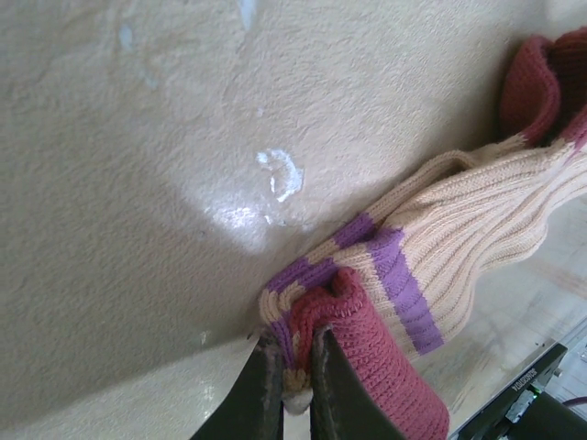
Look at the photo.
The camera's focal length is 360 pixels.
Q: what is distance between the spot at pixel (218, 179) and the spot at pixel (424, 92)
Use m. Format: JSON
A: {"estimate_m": 0.063}
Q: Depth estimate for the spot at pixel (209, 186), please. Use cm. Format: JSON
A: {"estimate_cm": 7.3}
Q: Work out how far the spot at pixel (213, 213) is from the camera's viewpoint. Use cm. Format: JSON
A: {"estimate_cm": 7.6}
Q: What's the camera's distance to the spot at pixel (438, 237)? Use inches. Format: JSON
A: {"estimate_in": 4.3}
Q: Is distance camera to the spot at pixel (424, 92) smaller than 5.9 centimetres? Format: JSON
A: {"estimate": false}
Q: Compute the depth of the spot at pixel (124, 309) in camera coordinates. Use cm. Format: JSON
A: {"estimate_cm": 7.4}
